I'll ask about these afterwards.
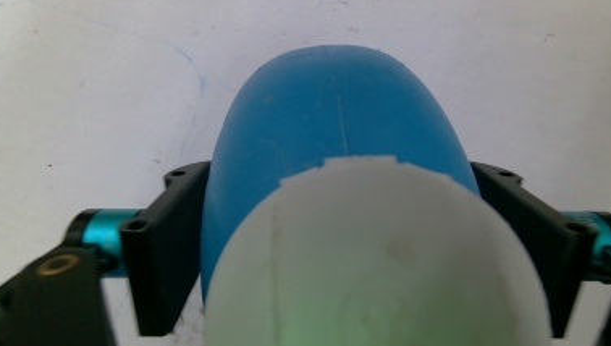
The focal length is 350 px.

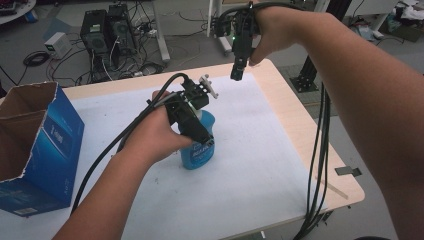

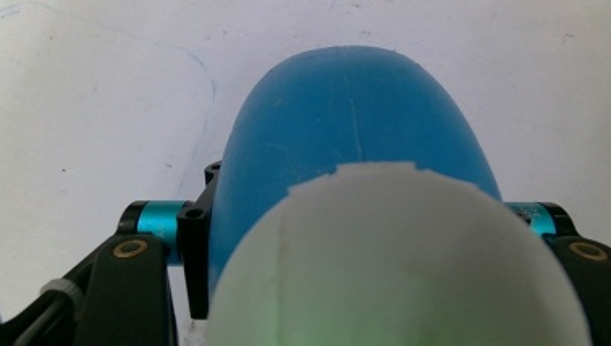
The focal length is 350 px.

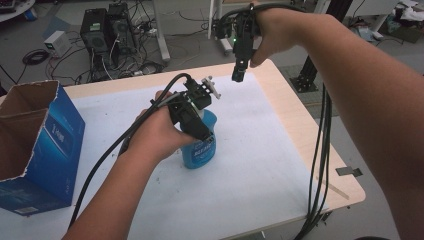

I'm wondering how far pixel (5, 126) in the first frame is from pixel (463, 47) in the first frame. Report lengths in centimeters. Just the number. 30.9
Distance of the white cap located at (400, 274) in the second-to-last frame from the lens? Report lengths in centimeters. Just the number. 6.0
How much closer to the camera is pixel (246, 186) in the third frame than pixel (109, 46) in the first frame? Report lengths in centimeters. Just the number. 15.0
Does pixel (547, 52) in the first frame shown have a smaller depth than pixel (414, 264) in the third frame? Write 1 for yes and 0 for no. 0
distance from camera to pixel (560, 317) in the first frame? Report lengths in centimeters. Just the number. 7.4
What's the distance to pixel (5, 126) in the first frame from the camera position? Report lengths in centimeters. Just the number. 23.2
